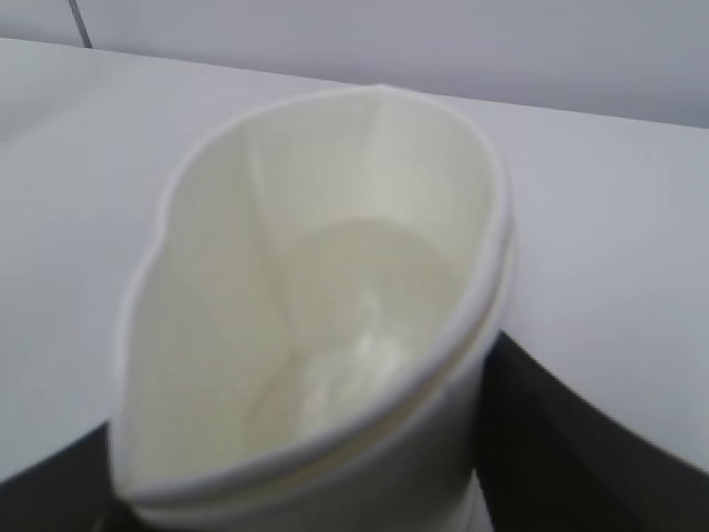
- Let me know the depth of the point at (0,258). (in centimetres) Reply in plain English.
- The camera is separated from the point at (0,258) by 22.3 centimetres.
- Does the gap between the lens and the point at (263,102) exceed 20 centimetres?
- Yes
- From this vantage point, how far off is the point at (620,435) (centimetres)? Reply in plain English.
- The point at (620,435) appears at a camera distance of 7.5 centimetres.
- From where this photo was taken, how far away is the point at (39,280) (centimetres)? Reply in plain English.
- The point at (39,280) sits 21.1 centimetres from the camera.
- Tell me the distance from the camera to the point at (78,491). (in centimetres) Reply in plain English.
- Along the camera's viewing axis, the point at (78,491) is 6.6 centimetres out.
- Is the camera more than 76 centimetres away from the point at (357,78)?
- No
- How far does the camera sit from the point at (670,19) (centimetres)? Reply in plain English.
- As far as I can tell, the point at (670,19) is 24.6 centimetres from the camera.
